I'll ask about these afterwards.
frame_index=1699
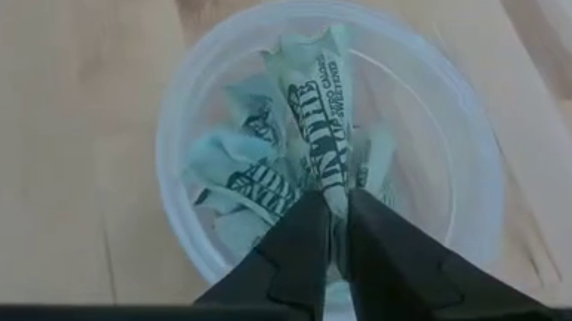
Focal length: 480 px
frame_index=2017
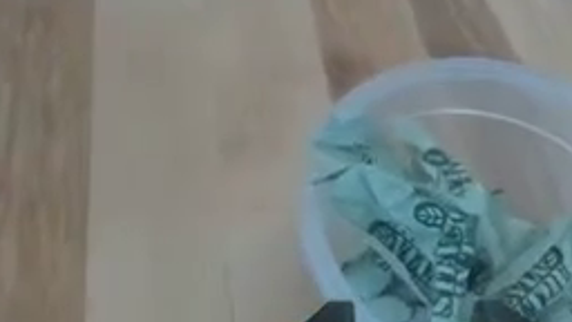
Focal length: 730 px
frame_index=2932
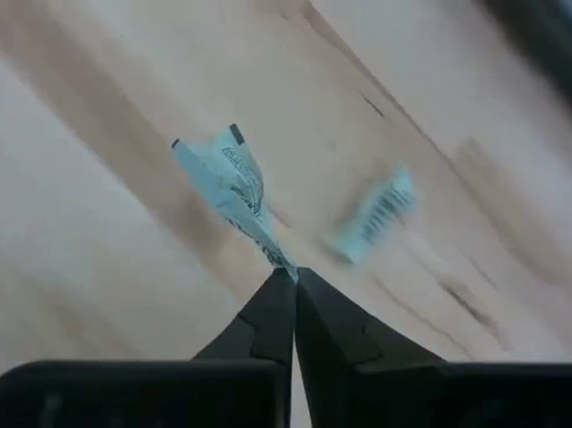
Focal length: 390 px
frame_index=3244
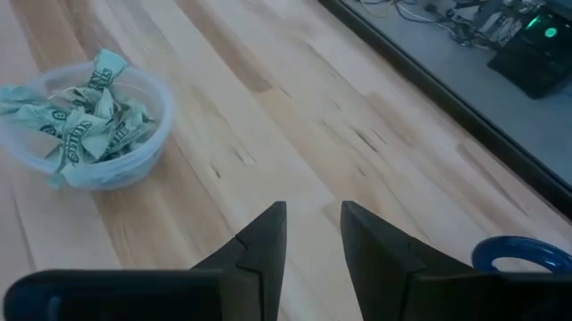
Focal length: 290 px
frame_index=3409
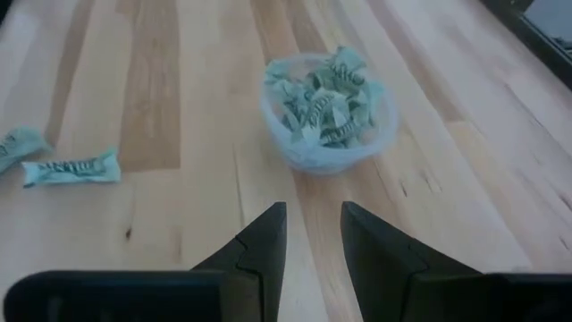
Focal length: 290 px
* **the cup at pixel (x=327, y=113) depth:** 198 mm
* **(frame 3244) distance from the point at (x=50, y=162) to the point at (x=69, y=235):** 60 mm
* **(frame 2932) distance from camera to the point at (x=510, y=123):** 234 mm
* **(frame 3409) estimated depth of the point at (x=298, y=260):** 202 mm
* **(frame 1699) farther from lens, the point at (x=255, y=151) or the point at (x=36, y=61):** the point at (x=36, y=61)
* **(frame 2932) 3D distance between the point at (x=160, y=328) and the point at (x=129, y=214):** 49 mm
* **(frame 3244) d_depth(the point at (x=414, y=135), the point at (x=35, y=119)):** 155 mm
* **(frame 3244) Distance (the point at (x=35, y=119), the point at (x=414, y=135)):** 357 mm
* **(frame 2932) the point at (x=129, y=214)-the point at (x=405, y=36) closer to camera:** the point at (x=129, y=214)
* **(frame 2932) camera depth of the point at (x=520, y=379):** 37 mm
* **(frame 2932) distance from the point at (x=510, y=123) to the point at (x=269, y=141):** 148 mm
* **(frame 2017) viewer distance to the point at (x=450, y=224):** 183 mm
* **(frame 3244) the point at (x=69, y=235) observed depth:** 205 mm
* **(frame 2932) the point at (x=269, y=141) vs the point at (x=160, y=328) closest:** the point at (x=160, y=328)
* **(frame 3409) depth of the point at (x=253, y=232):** 78 mm
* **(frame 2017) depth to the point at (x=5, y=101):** 271 mm
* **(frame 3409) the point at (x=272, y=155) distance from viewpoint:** 247 mm
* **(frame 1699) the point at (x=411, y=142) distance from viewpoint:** 212 mm
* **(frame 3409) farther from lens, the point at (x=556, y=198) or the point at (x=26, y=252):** the point at (x=556, y=198)
